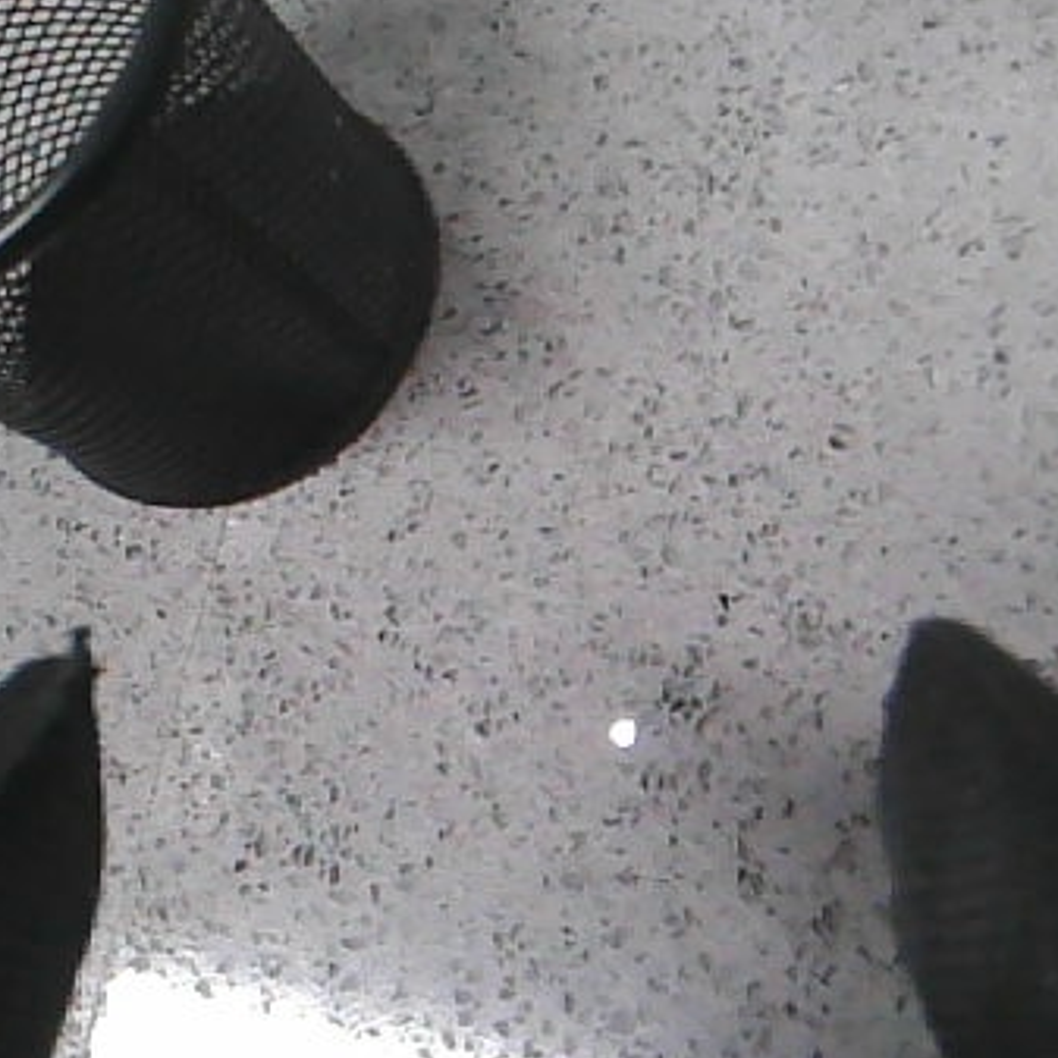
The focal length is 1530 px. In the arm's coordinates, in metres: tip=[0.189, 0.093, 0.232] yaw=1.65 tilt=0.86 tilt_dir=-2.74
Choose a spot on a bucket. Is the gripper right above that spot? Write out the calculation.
Bucket: at (233, 309)
Spot straight below the gripper: (792, 886)
Offset right in the picture ≈ -0.061 m
Offset up in the picture ≈ 0.078 m
Picture right, in the arm's axes = (cos(yaw), sin(yaw)) = (cos(1.65), sin(1.65)) = (-0.079, 0.997)
Picture up, in the arm's axes = (-sin(yaw), cos(yaw)) = (-0.997, -0.079)
Move = offset right × picture right + offset up × picture up = -0.061 × (-0.079, 0.997) + 0.078 × (-0.997, -0.079) = (-0.073, -0.067) m
Goal = tip + move = (0.189, 0.093) + (-0.073, -0.067) = (0.116, 0.026) m
Distance to move = √((-0.073)² + (-0.067)²) = 0.099 m
Lined up (within 0.02 m)? 0.099 ≥ 0.02, so no
